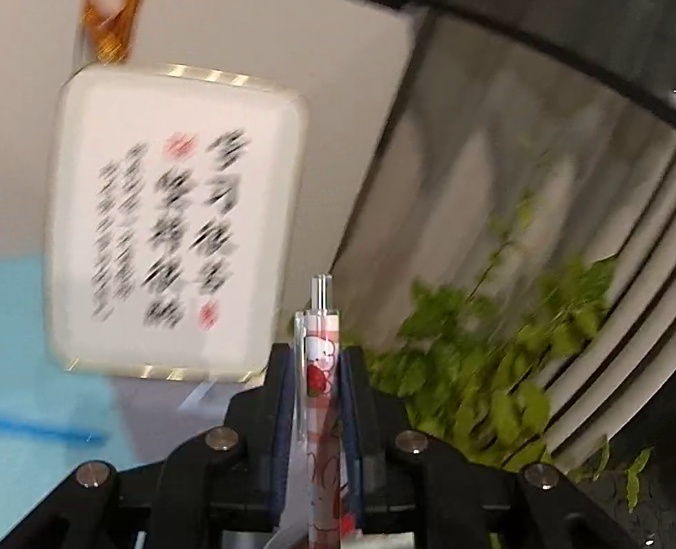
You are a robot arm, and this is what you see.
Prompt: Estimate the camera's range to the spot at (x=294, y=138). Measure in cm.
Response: About 31.7 centimeters.

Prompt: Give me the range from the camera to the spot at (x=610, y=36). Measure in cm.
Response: About 40.3 centimeters.

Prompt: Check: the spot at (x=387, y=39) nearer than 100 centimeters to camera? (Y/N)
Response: Y.

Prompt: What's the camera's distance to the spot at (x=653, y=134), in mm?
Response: About 439 millimeters.

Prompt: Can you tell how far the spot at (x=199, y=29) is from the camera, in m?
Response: About 0.478 meters.

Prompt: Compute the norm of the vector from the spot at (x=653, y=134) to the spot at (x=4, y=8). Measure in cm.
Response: About 85.3 centimeters.

